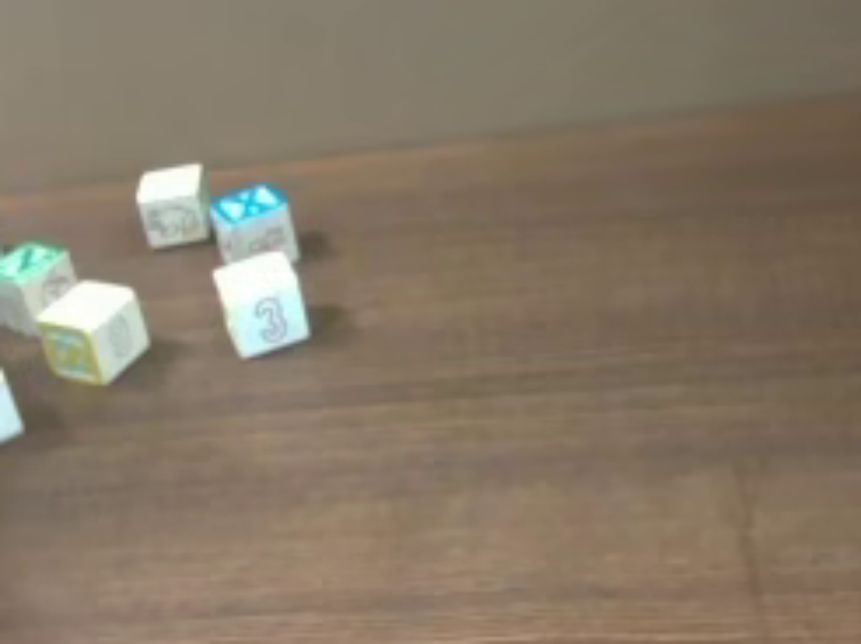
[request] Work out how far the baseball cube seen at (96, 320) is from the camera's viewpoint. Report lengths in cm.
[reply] 46.3 cm.
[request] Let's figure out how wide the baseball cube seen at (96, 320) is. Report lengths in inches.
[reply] It measures about 1.8 in.
